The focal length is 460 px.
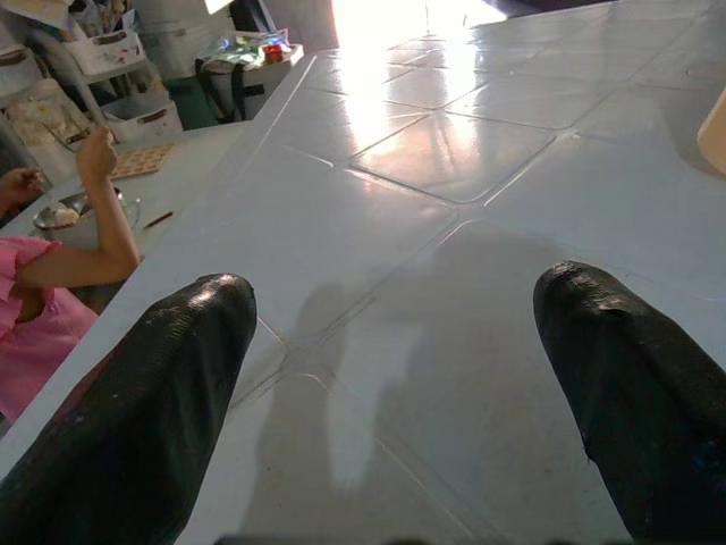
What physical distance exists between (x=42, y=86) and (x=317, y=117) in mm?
1193

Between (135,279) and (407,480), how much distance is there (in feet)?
0.580

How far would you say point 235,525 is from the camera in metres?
0.120

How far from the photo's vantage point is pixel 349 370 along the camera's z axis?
15.8 cm

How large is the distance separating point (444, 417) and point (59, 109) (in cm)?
146.9

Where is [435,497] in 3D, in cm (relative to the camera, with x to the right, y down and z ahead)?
(1.7, 5.6, 11.3)

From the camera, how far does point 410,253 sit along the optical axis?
0.689ft

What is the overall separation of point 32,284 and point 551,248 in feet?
2.429

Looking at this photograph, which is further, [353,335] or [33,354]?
[33,354]

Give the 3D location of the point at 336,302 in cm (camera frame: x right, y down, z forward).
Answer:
(-1.2, 1.2, 19.0)

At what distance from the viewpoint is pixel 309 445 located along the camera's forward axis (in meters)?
0.136

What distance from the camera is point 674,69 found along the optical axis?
344 mm

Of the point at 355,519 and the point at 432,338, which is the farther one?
the point at 432,338

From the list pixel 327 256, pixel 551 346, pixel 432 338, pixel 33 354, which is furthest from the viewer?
pixel 33 354

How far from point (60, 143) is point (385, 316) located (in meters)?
1.388

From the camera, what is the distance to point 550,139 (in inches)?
10.97

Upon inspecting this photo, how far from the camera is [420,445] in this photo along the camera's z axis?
0.123m

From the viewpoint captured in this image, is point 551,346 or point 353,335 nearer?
point 551,346

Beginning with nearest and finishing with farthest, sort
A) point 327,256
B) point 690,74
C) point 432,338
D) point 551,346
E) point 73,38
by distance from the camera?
point 551,346
point 432,338
point 327,256
point 690,74
point 73,38

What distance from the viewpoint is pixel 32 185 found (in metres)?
0.879

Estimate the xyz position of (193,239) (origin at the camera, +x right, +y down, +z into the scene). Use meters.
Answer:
(-0.094, -0.019, 0.253)

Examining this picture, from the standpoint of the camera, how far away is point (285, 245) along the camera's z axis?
0.240 m
